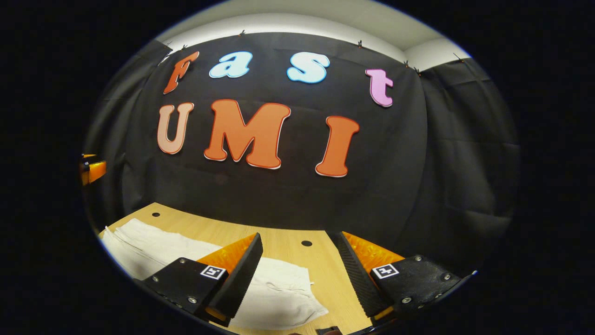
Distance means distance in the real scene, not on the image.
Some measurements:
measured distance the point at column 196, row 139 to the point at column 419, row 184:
1.310 m.
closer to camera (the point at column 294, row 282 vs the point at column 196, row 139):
The point at column 294, row 282.
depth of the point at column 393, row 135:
0.641 m.
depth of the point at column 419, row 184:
0.743 m.
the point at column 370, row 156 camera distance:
0.655 m.
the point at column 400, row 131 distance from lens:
0.639 m.
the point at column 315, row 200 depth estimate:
0.686 m.
